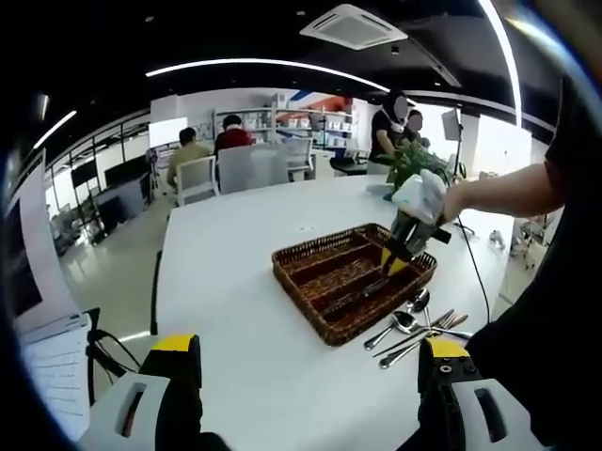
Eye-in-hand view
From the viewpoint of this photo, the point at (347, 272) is 46.8 cm away.
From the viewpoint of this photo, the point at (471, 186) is 25.9 cm away.
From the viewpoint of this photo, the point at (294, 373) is 25.6 cm away.
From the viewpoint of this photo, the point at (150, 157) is 290.6 cm away.
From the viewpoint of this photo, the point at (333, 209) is 82.1 cm away.
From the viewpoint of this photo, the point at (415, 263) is 49.3 cm away.
